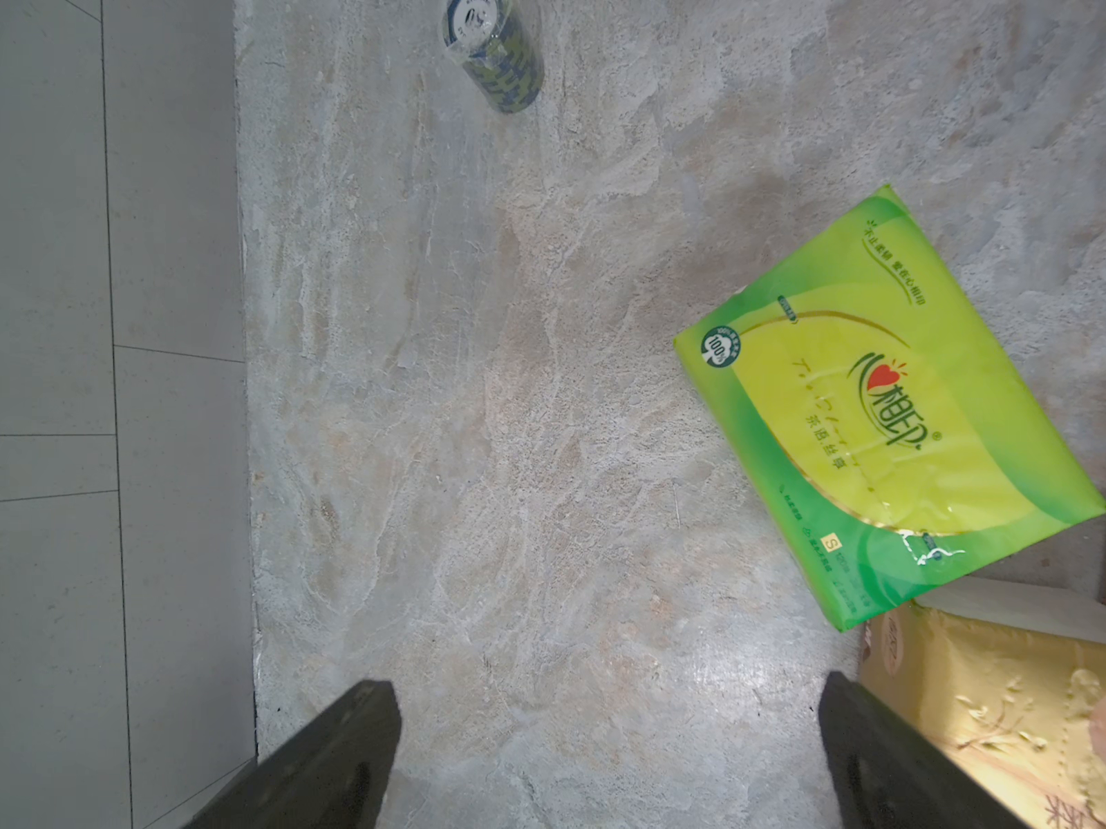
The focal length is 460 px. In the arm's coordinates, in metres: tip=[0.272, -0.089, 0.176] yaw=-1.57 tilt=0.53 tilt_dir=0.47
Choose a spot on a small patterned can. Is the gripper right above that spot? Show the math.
Small patterned can: at (493, 54)
Where the gripper would land: (690, 528)
Error right in the image ≈ -0.093 m
Error up in the image ≈ 0.230 m
Image right, in the arm's axes = (cos(yaw), sin(yaw)) = (cos(-1.57), sin(-1.57)) = (0.001, -1.000)
Image up, in the arm's axes = (-sin(yaw), cos(yaw)) = (1.000, 0.001)
Move = error right × image right + error up × image up = -0.093 × (0.001, -1.000) + 0.230 × (1.000, 0.001) = (0.230, 0.093) m
Goal = tip + move = (0.272, -0.089) + (0.230, 0.093) = (0.502, 0.004) m
Distance to move = √(0.230² + 0.093²) = 0.248 m
Lined up (within 0.02 m)? 0.248 ≥ 0.02, so no
